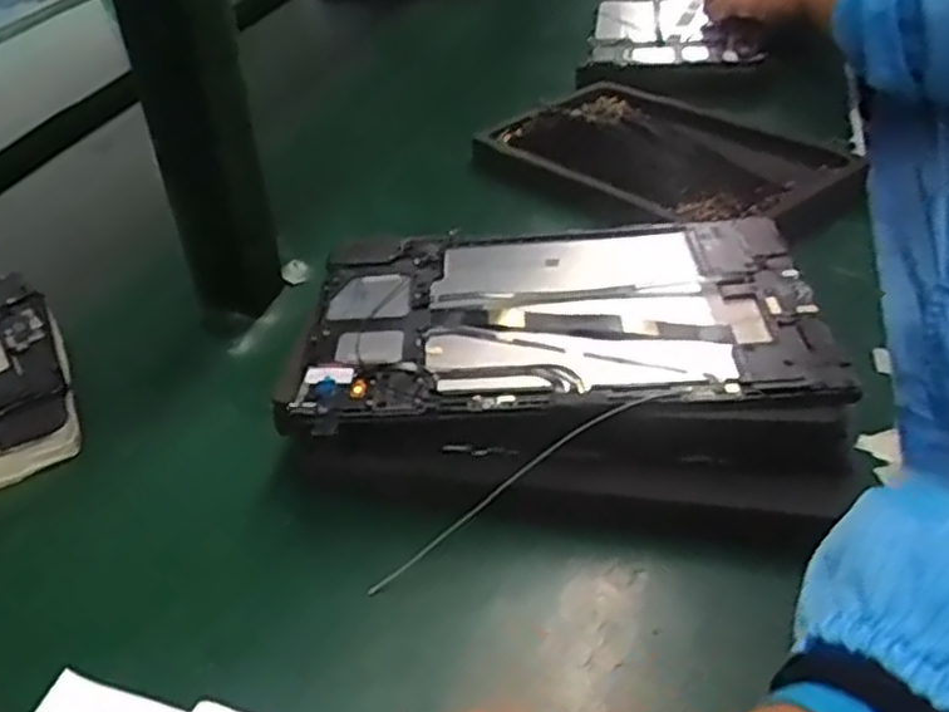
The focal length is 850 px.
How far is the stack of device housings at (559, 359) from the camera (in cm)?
42.6
